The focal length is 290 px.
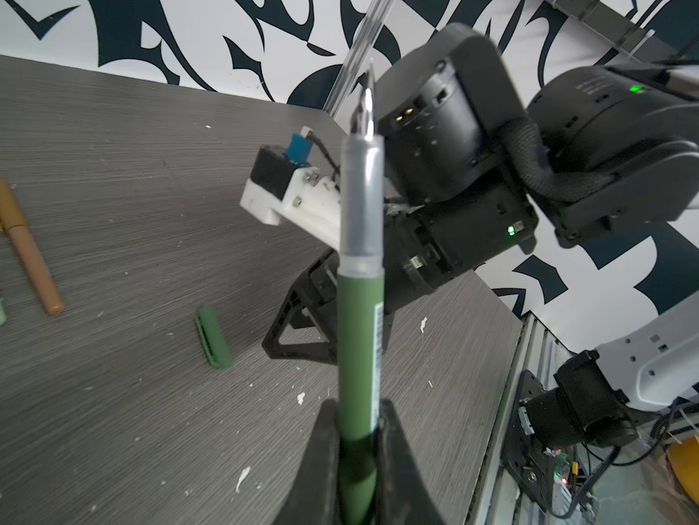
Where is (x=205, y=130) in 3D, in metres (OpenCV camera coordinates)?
(-0.234, -0.202, 0.472)

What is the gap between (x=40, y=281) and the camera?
23.1 centimetres

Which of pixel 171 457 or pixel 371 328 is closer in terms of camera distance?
pixel 371 328

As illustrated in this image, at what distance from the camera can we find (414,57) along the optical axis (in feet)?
0.426

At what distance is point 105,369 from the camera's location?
229mm

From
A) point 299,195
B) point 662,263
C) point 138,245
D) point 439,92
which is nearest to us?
point 439,92

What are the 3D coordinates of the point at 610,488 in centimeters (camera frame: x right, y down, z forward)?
(39.0, 31.5, 44.2)

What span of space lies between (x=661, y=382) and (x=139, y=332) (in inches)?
20.00

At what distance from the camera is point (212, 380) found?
0.262 meters

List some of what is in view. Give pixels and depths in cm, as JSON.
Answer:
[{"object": "table", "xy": [106, 159], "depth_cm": 34.1}]

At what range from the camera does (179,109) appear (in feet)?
1.549

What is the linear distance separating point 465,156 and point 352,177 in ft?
0.312

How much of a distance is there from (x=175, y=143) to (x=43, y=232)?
20.6 cm

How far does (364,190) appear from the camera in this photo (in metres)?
0.063

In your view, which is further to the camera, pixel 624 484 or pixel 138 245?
pixel 624 484

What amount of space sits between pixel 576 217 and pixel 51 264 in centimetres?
37.7

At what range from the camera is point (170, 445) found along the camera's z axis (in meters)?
0.222

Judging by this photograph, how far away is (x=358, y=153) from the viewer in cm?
6.2
